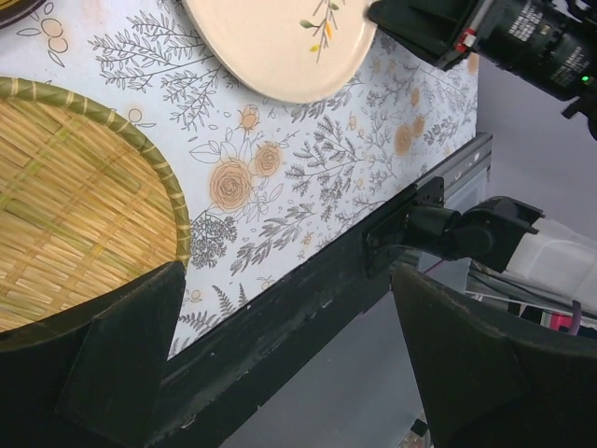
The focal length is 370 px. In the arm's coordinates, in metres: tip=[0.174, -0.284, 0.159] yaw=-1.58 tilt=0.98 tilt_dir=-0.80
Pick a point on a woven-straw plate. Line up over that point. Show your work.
Woven-straw plate: at (94, 214)
Going straight down, the gripper lands at: (147, 221)
Offset right in the picture ≈ -0.029 m
Offset up in the picture ≈ 0.008 m
Picture right, in the arm's axes = (cos(yaw), sin(yaw)) = (cos(-1.58), sin(-1.58)) = (-0.009, -1.000)
Picture up, in the arm's axes = (-sin(yaw), cos(yaw)) = (1.000, -0.009)
Move = offset right * picture right + offset up * picture up = -0.029 * (-0.009, -1.000) + 0.008 * (1.000, -0.009) = (0.008, 0.029) m
New position = tip + move = (0.174, -0.284) + (0.008, 0.029) = (0.182, -0.255) m
Length of the move = sqrt(0.008^2 + 0.029^2) = 0.030 m
Lined up before moving (within 0.02 m)? 0.030 >= 0.02, so no
